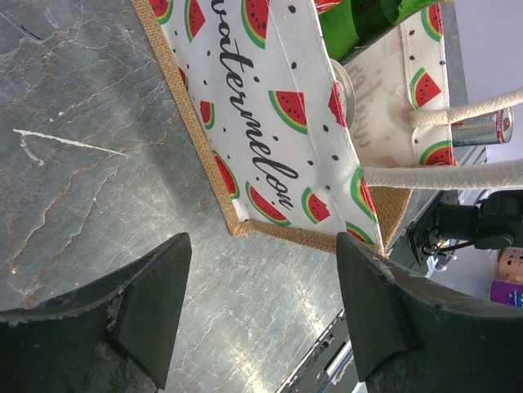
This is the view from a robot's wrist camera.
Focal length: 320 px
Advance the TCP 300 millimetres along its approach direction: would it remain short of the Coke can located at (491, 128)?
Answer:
No.
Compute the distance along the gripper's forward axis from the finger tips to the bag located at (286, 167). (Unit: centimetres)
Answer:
~6.7 centimetres.
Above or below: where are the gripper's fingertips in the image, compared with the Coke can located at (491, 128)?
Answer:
Below.
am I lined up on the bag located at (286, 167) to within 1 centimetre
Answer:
No.
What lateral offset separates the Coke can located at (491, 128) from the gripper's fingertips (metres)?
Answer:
0.307 metres right.
